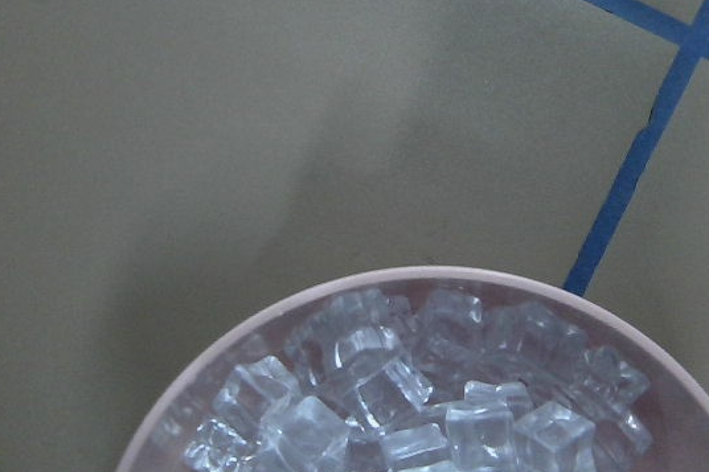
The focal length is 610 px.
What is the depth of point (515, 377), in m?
0.220
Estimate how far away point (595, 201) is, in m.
0.273
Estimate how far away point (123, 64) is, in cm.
27.7
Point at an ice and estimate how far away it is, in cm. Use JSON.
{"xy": [421, 446], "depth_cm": 21.2}
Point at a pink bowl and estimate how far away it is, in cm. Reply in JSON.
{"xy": [697, 466], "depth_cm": 19.7}
